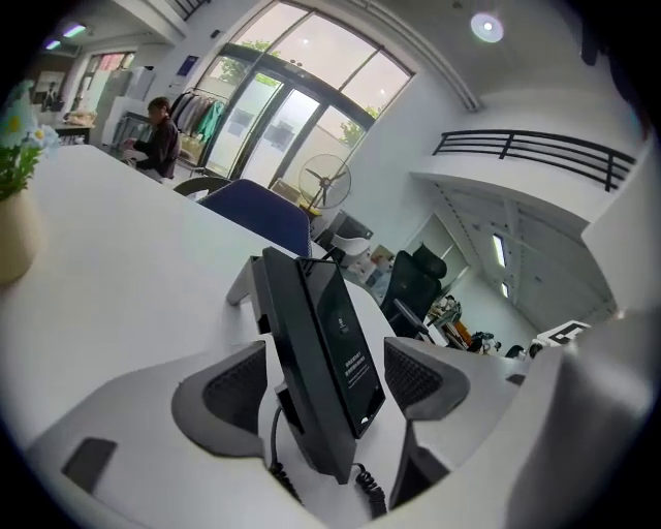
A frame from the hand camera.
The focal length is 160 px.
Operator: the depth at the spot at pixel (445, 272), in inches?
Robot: 40.2 in
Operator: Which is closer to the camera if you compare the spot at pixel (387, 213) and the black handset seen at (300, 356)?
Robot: the black handset seen at (300, 356)
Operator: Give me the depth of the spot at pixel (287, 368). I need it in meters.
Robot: 0.094 m
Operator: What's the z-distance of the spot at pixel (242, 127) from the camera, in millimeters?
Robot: 2126 mm
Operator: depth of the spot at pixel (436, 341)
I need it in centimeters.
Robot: 125.6 cm
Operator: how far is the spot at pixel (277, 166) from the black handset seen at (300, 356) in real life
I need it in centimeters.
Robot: 334.2 cm
